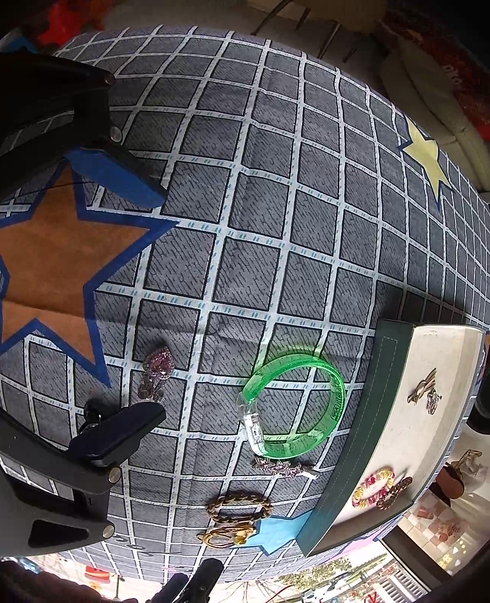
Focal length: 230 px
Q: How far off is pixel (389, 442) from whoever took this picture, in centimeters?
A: About 16.8 centimeters from the camera.
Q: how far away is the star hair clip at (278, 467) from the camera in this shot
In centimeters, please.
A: Looks like 14.0 centimeters.
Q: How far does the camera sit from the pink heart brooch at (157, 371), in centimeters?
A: That's 12.3 centimeters.
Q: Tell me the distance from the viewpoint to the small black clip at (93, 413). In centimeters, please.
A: 11.9 centimeters.
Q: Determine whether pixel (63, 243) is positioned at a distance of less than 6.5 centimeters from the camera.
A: Nope.
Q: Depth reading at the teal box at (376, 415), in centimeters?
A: 13.2 centimeters or so.
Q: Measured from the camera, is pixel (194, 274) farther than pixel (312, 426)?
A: Nope.
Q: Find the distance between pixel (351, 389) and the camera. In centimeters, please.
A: Maybe 15.3 centimeters.
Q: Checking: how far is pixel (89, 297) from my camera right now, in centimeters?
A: Roughly 11.7 centimeters.
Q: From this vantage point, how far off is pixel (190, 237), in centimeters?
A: Looks like 12.4 centimeters.
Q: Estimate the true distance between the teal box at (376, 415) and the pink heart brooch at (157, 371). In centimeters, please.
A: Best guess: 15.4 centimeters.
